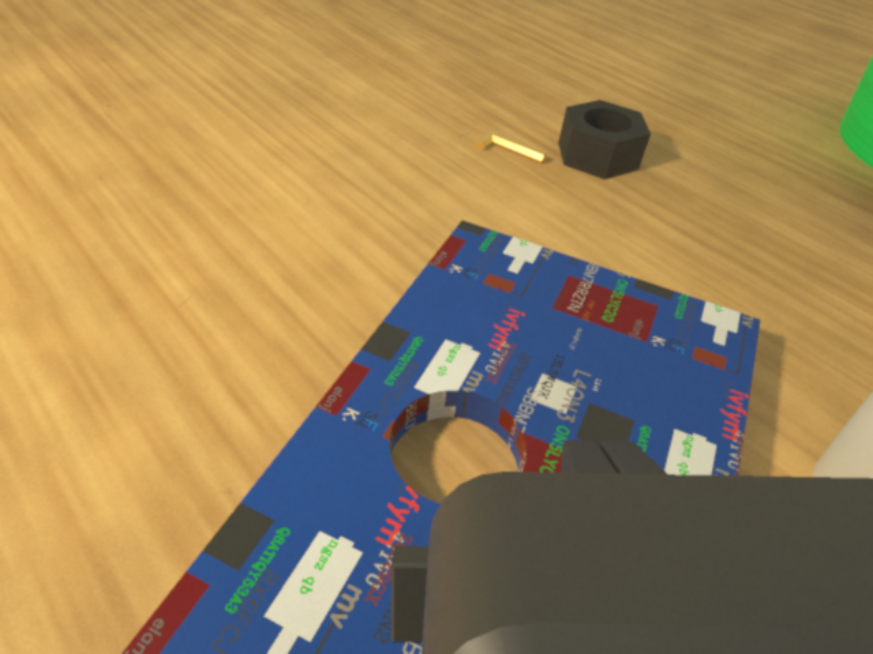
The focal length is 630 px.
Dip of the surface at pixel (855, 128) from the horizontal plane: 85 degrees
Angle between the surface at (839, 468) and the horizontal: 87 degrees
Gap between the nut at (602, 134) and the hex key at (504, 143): 0.009 metres
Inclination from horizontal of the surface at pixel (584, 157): 90 degrees
